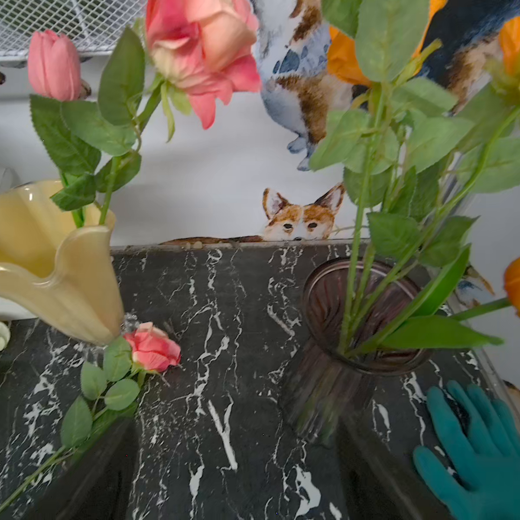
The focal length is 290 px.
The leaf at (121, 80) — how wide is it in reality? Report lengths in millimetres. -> 24
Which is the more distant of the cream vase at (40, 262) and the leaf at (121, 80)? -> cream vase
